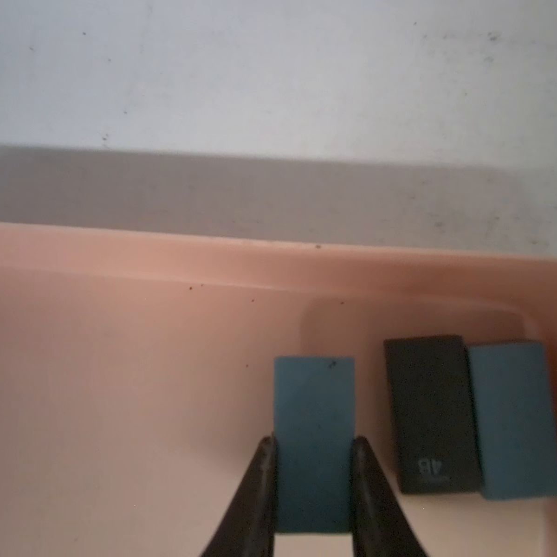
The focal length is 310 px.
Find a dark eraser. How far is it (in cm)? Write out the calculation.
Position in the image: (438, 463)
Opposite edges: (393, 419), (472, 411)
Apparent size = √((472 − 393)² + (419 − 411)²) = 79 px
True size ≈ 2.5 cm
Distance = focal length × true size / apparent size = 310 × 2.5 / 79 = 9.8 cm
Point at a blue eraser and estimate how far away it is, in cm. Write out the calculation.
Position in the image: (314, 416)
Opposite edges: (277, 444), (351, 444)
Apparent size = 351 − 277 = 74 px
True size ≈ 2.1 cm
Distance = focal length × true size / apparent size = 310 × 2.1 / 74 = 8.8 cm
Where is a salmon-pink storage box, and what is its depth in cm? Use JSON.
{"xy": [73, 354], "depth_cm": 12.3}
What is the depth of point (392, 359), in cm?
10.2
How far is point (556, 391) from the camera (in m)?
0.102
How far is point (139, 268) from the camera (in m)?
0.122
